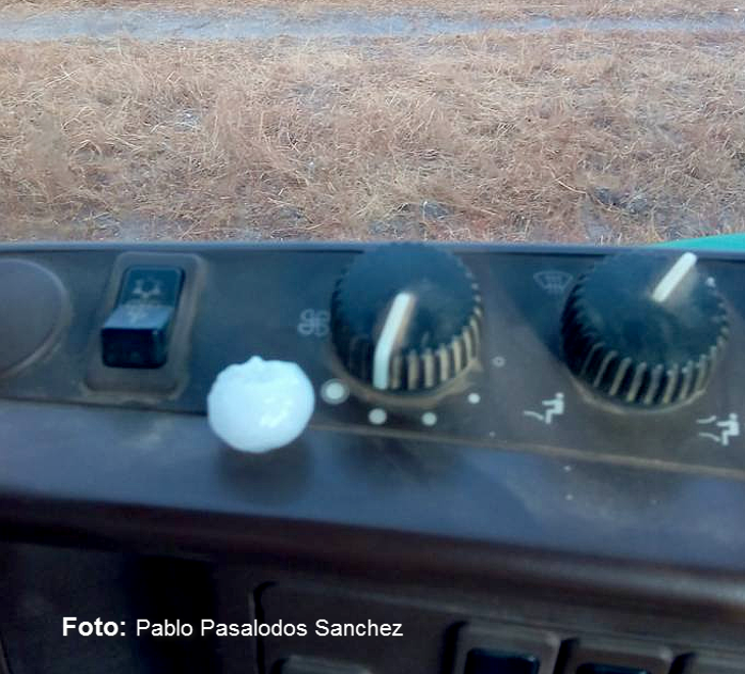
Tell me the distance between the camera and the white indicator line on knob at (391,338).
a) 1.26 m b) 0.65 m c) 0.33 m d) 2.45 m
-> c
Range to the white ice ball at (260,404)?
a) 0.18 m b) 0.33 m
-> b
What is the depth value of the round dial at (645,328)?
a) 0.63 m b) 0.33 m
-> b
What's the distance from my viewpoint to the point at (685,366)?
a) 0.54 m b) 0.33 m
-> b
